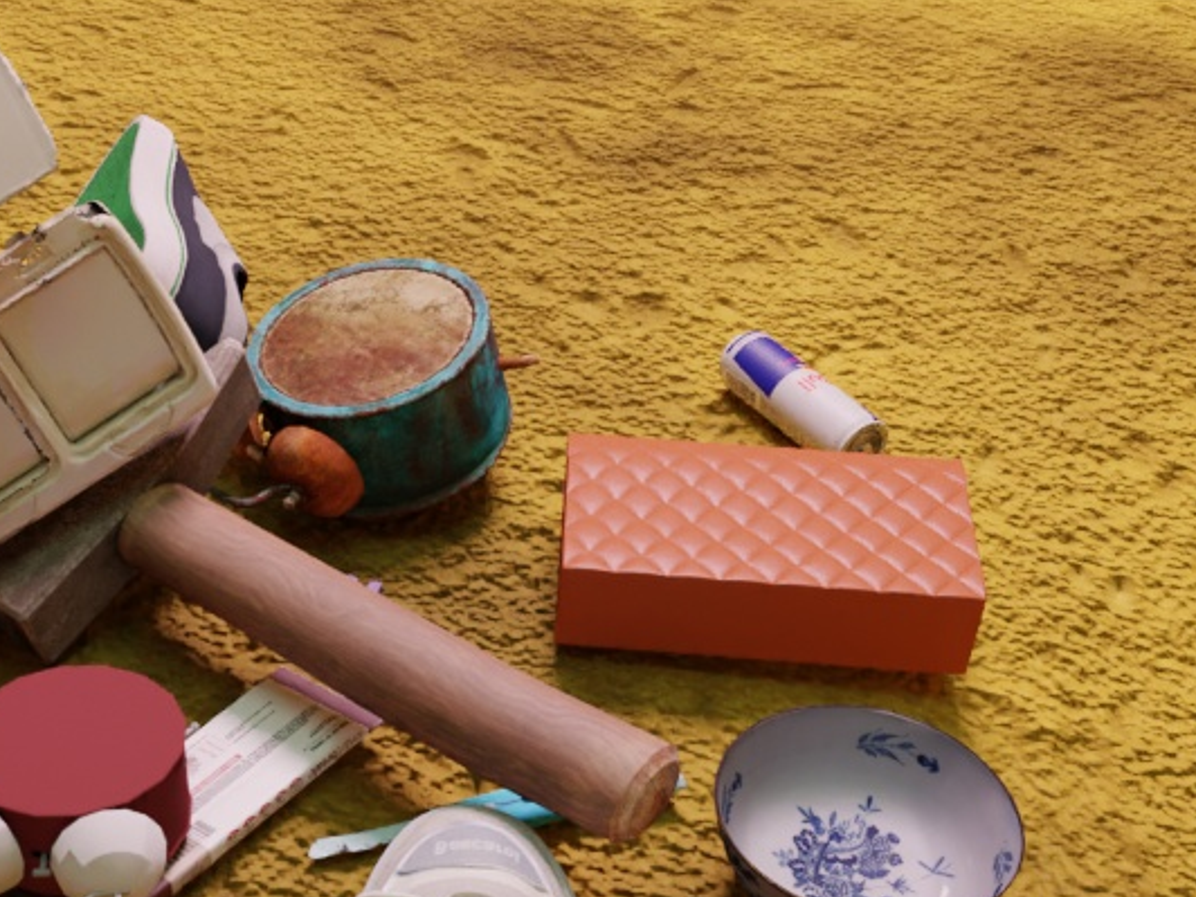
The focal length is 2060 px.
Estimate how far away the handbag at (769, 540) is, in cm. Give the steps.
Edge pixels: (560, 540), (981, 570)
True span across the view ≈ 18.3 cm
Span in the image = √((981 - 560)² + (570 - 540)²) = 422 px
Depth = focal length × true span / span in the image = 2060 × 18.3 / 422 = 89.3 cm
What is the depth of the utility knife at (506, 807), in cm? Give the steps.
Edge pixels: (312, 842), (689, 785)
True span across the view ≈ 14.7 cm
Span in the image = √((689 - 312)² + (842 - 785)²) = 381 px
Depth = focal length × true span / span in the image = 2060 × 14.7 / 381 = 79.5 cm
